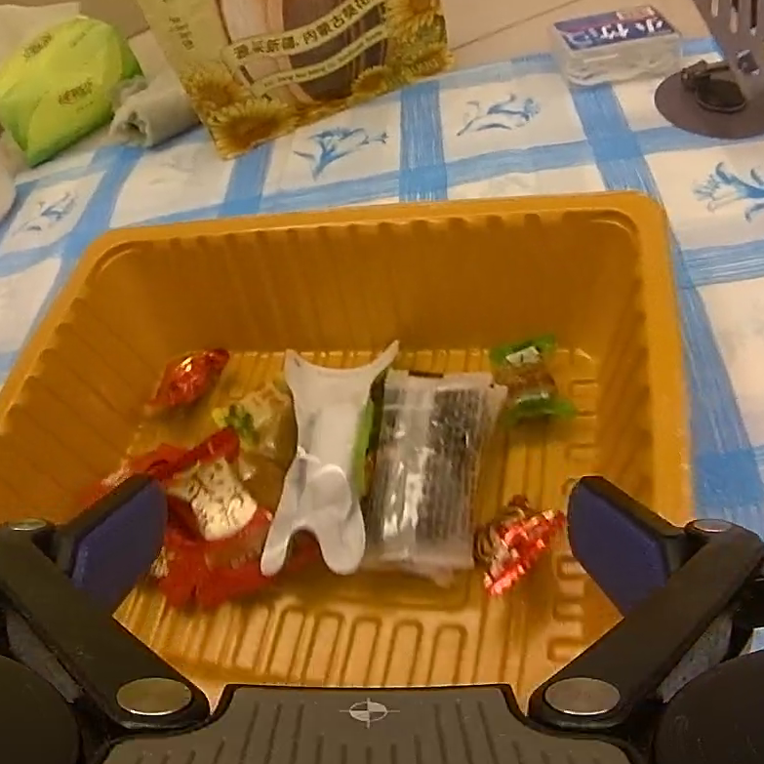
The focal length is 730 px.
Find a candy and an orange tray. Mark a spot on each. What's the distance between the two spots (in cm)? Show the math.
Candy: at (517, 537), depth: about 22.7 cm
Orange tray: at (453, 281), depth: about 31.2 cm
Offset in the image plane: about 8.7 cm
Depth offset = 31.2 - 22.7 = 8.5 cm
Distance = sqrt(offset in the image plane^2 + depth offset^2) = sqrt(8.7^2 + 8.5^2) = 12.2 cm
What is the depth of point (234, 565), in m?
0.26
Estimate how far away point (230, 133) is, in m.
0.50
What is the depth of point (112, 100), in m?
0.61
